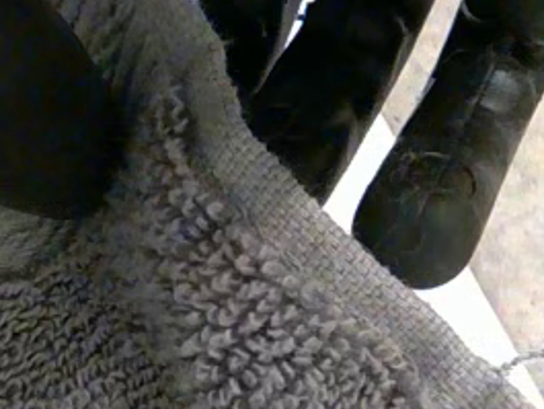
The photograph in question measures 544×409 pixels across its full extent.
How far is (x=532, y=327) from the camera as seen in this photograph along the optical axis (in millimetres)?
514

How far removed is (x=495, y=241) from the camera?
1.702ft

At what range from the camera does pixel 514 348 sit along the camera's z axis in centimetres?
51.9

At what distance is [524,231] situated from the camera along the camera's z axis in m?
0.511

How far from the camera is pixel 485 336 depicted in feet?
1.624
